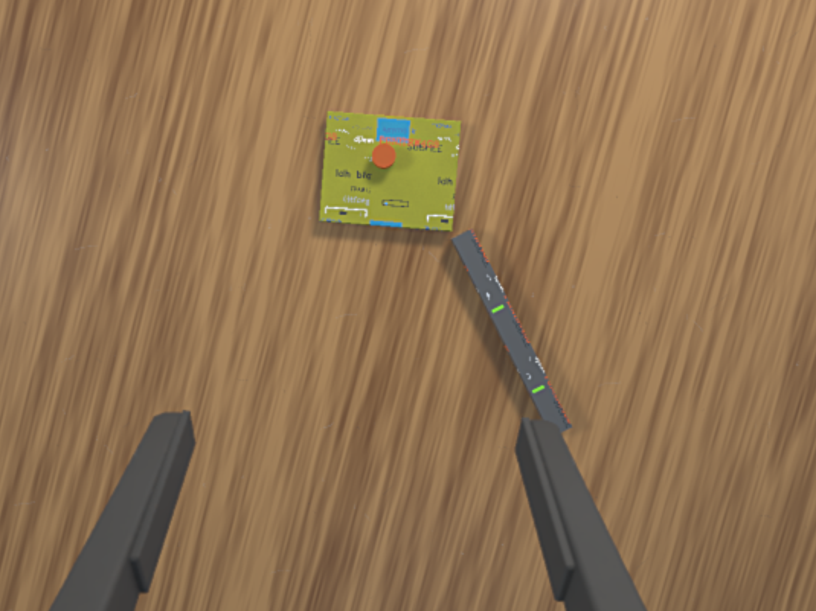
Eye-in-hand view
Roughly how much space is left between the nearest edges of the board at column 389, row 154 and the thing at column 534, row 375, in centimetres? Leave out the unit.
0.4

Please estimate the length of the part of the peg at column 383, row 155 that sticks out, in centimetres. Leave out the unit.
0.8

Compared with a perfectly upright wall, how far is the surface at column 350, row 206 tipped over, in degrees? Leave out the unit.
90

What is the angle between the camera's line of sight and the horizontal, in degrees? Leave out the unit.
83

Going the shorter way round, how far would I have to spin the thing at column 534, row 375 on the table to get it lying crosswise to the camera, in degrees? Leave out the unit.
63

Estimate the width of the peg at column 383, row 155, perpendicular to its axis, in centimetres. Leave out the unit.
1.5

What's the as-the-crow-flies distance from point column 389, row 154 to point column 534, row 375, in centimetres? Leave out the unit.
17.2

